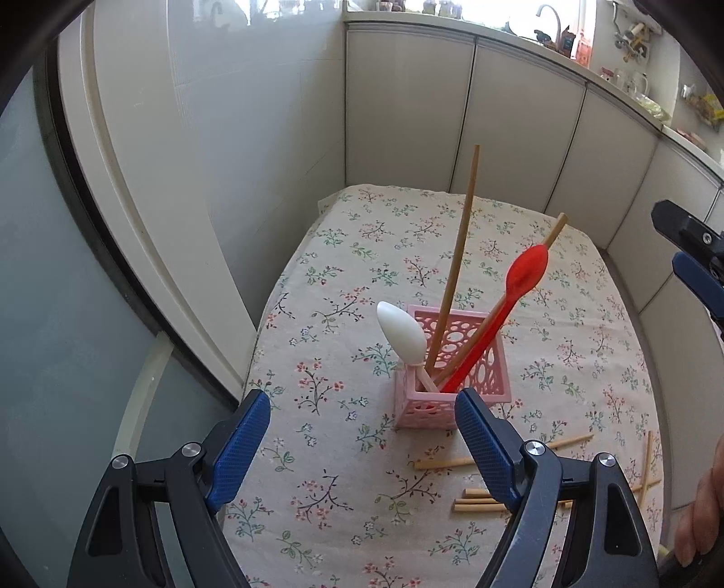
Is there a floral tablecloth in view? Format: JSON
Answer: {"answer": true}
In three-dimensional space, how far apart are point (442, 249) and point (306, 469) in inches? Format: JSON
Answer: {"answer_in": 14.3}
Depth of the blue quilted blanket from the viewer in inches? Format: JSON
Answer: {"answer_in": null}
Point to the pink perforated holder. Format: JSON
Answer: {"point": [471, 362]}
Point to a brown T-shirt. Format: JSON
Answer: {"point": null}
Where along the depth axis is the white spoon, counting from the camera in inches? Format: JSON
Answer: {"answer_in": 6.8}
What's the length of the vector from point (199, 123) to point (460, 353) in inches? Format: JSON
Answer: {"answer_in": 15.9}
What's the range from the camera to the red spoon in inches? Format: JSON
Answer: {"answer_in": 7.4}
